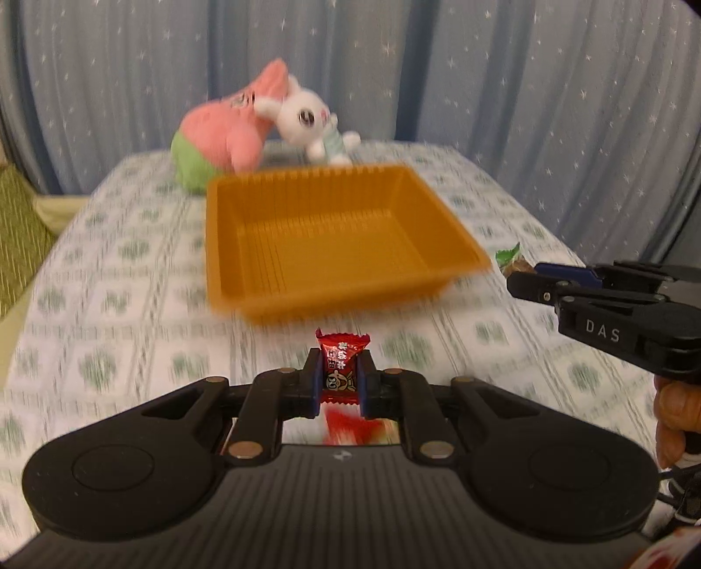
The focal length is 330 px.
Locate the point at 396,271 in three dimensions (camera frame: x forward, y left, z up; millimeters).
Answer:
(382, -64, 7)

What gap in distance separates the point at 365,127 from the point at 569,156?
0.596 meters

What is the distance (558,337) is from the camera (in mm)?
325

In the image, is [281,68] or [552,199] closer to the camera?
[281,68]

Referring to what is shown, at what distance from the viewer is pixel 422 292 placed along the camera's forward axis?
33.3 centimetres

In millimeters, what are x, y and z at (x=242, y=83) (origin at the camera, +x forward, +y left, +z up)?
(721, 261, 507)

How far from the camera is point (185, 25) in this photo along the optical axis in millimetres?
564

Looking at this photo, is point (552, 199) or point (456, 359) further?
point (552, 199)

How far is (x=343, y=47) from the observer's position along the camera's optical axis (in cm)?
62.3

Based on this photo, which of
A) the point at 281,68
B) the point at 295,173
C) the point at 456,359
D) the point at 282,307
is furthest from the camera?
the point at 281,68

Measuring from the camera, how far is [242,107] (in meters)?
0.448

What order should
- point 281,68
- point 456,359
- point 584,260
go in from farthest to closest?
point 584,260 > point 281,68 > point 456,359

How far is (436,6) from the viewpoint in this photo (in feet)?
1.823

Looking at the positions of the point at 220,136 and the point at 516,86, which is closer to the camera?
the point at 220,136

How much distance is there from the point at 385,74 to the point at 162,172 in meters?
0.504

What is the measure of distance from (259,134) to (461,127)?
0.552m

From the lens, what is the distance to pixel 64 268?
1.059 feet

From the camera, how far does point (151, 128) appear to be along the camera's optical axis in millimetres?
743

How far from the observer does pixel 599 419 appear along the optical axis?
24.1 cm

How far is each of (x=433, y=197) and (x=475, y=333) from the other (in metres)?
0.175

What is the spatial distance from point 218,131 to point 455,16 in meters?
0.620

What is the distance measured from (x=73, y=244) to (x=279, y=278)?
328mm

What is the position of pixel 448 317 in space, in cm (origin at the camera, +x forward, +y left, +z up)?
(33.9, -11.5, -4.3)
